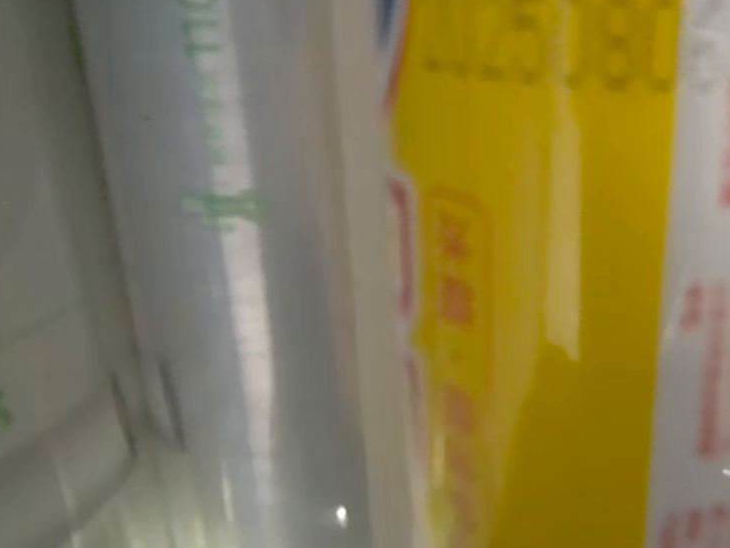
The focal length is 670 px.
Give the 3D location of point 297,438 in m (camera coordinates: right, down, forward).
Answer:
(-0.008, 0.020, 0.099)

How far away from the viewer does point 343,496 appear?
0.341 ft

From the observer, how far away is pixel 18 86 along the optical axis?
8.1cm

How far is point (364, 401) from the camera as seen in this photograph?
0.10 m

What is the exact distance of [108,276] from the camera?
0.301ft

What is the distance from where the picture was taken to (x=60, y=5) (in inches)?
3.33

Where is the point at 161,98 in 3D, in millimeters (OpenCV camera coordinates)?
(-20, -18, 82)

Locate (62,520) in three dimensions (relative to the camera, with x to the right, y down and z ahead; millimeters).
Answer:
(-33, 26, 96)

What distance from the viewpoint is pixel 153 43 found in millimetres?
80

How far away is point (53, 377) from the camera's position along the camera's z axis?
0.298ft

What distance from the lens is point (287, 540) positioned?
0.339ft

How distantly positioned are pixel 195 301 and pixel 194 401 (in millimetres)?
13

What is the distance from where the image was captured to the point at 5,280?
0.09 metres
